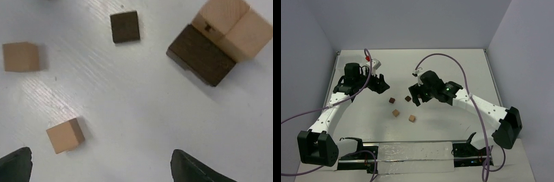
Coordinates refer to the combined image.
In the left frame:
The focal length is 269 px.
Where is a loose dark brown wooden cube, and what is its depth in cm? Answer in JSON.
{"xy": [125, 27], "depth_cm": 29.0}
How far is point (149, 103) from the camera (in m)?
0.31
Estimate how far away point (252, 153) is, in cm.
30.1
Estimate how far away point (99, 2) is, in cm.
30.4
